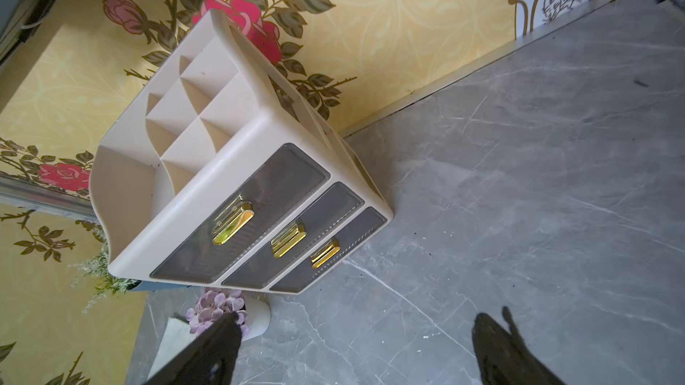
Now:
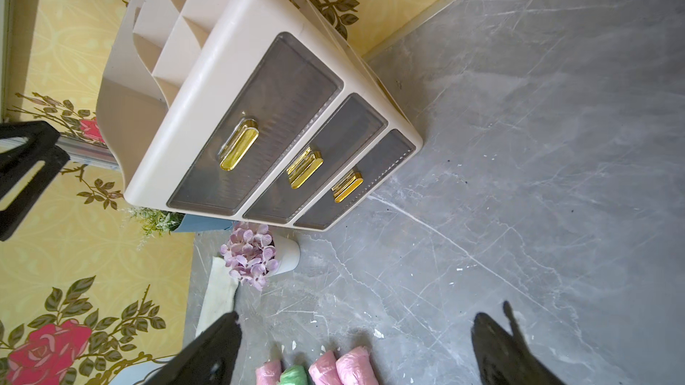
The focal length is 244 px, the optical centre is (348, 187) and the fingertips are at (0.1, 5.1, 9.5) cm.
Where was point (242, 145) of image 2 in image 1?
[236, 224]
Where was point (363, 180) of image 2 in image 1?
[340, 248]
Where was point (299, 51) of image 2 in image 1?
[298, 154]
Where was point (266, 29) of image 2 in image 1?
[274, 140]
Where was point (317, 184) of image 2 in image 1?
[297, 252]
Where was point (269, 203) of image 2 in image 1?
[249, 270]
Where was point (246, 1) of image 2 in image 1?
[262, 122]
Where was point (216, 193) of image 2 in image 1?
[201, 263]
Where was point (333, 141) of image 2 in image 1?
[317, 217]
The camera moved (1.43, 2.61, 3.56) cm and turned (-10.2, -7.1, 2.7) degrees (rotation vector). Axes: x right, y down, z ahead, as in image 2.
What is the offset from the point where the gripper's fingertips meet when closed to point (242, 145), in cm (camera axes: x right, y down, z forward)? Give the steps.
In image 1: (236, 224)
Lens distortion: small, but non-square pixels can throw off triangulation
Depth by eye ≈ 19.8 cm
Right of the camera ≈ -8.7 cm
Down from the camera ≈ -3.2 cm
From the fingertips = (right, down, depth) − fingertips = (-8.7, -3.2, 19.8) − (0.1, 5.1, 9.5) = (-8.8, -8.3, 10.3) cm
Is that point where the fingertips would close? no
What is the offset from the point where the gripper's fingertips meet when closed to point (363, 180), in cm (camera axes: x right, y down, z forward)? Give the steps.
In image 1: (340, 248)
Lens distortion: small, but non-square pixels can throw off triangulation
Depth by eye ≈ 32.3 cm
Right of the camera = (x − centre x) × depth / focal length = (363 − 348) × 32.3 / 244 = 2.0 cm
Down from the camera = (y − centre y) × depth / focal length = (180 − 187) × 32.3 / 244 = -0.9 cm
From the fingertips = (right, down, depth) − fingertips = (2.0, -0.9, 32.3) − (0.1, 5.1, 9.5) = (1.9, -6.0, 22.8) cm
Is that point where the fingertips would close? no
